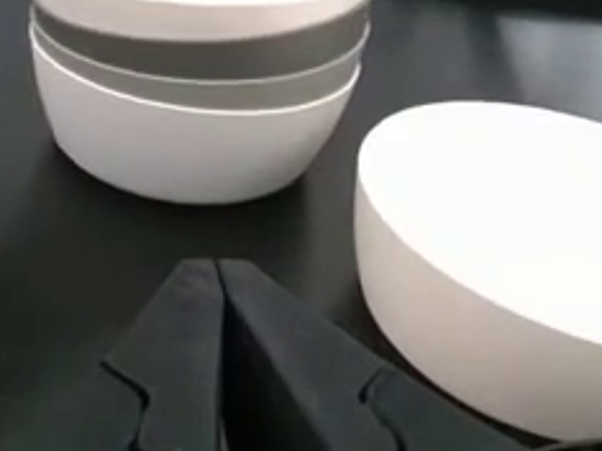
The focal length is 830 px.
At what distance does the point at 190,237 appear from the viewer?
0.367 meters

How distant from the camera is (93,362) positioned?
0.295 meters

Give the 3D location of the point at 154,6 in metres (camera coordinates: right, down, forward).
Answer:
(-0.056, -0.084, 0.309)

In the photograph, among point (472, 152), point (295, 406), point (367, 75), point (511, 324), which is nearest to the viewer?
point (295, 406)

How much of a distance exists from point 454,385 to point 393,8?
16.38 inches

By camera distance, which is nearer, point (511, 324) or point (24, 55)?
point (511, 324)

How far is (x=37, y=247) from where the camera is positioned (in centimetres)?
33.9

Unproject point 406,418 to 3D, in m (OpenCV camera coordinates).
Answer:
(0.008, 0.015, 0.068)

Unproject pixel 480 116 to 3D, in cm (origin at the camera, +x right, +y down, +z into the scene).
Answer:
(7.9, -5.0, 39.5)

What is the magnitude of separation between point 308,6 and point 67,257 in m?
0.141

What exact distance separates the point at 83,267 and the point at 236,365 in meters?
0.260

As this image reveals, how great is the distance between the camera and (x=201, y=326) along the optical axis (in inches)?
3.28

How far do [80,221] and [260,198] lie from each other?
0.089 metres

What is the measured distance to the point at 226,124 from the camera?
33.6 centimetres

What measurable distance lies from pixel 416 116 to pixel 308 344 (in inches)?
11.95

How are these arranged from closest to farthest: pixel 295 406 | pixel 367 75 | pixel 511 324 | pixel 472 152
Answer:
pixel 295 406 → pixel 511 324 → pixel 472 152 → pixel 367 75

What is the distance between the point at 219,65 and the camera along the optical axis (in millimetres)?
322

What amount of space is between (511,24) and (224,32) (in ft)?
1.368

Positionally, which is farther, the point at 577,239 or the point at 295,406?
the point at 577,239

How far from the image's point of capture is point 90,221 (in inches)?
14.23

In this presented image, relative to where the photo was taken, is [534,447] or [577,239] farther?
[577,239]

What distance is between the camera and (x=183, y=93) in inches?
12.85

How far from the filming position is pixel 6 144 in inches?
15.58
